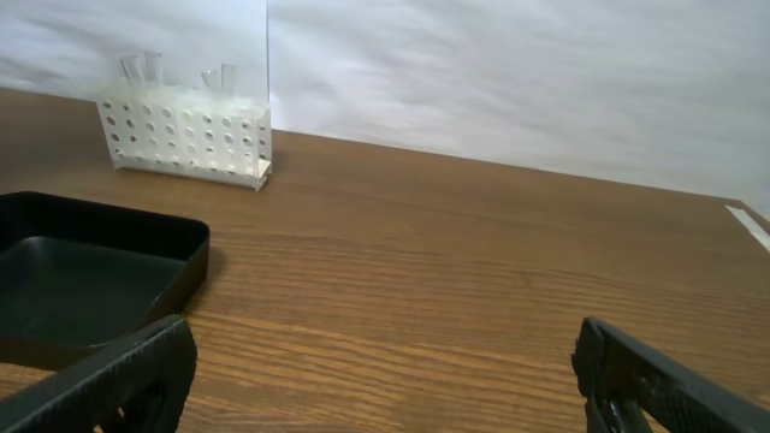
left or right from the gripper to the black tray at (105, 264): Left.
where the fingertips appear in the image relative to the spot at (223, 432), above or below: Above.
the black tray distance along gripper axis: 199 millimetres.
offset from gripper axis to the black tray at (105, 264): Left: 241 millimetres / down: 117 millimetres.
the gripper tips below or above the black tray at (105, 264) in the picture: Below.
